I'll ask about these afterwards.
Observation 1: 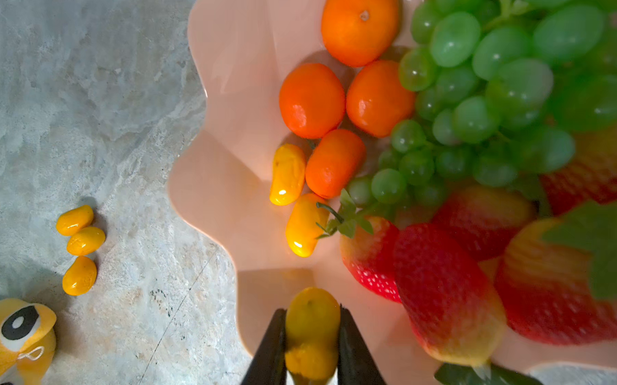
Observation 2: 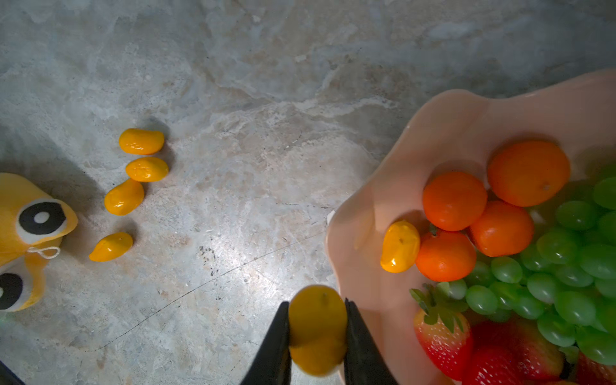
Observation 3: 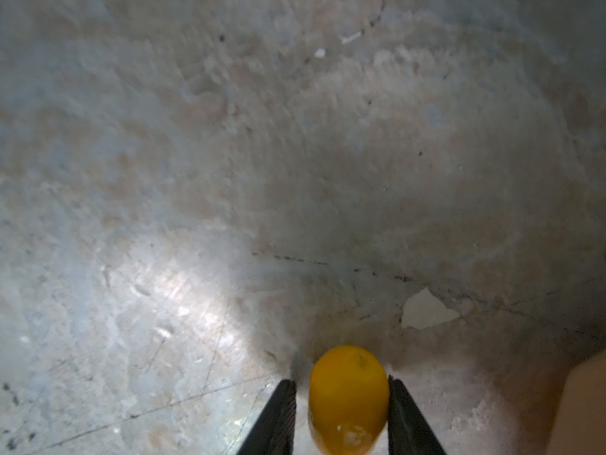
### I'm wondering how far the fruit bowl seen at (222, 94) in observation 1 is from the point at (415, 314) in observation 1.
I'd say 156 mm.

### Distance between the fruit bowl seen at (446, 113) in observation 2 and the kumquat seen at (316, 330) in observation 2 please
Around 133 mm, point to point.

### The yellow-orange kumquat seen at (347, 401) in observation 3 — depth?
Roughly 79 mm from the viewpoint.

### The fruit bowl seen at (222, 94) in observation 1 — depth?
Estimated at 147 mm.

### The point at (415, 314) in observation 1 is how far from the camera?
Its depth is about 100 mm.

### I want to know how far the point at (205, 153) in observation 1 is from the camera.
Close to 147 mm.

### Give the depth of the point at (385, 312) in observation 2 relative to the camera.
Roughly 183 mm from the viewpoint.

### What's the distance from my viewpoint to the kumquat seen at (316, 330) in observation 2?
Approximately 76 mm.

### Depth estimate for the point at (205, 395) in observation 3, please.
Roughly 101 mm.

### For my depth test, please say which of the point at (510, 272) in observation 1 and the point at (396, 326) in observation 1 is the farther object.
The point at (396, 326) in observation 1 is farther.

